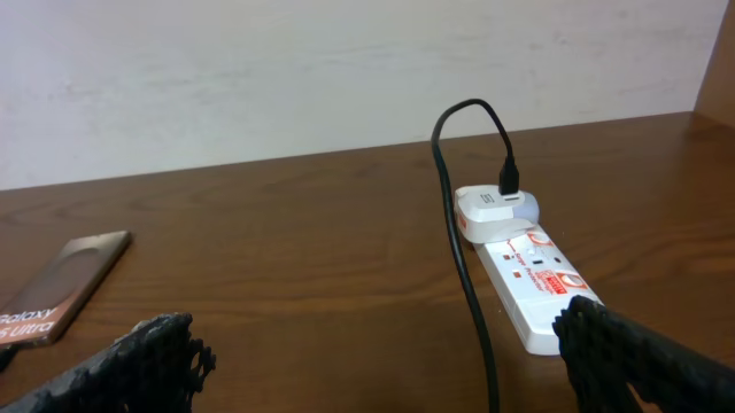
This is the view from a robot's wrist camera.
(1) How distant is the spot at (427,325) from the spot at (141,386)?
(1) 65 mm
(2) 33 mm
(3) 250 mm
(4) 127 mm
Solution: 3
(2) From the spot at (435,195), how far is the spot at (151,379)?
(1) 1642 mm
(2) 828 mm
(3) 418 mm
(4) 3255 mm
Solution: 3
(3) Find the distance between the spot at (435,195) and the camera.
(1) 1798 mm
(2) 471 mm
(3) 921 mm
Solution: 2
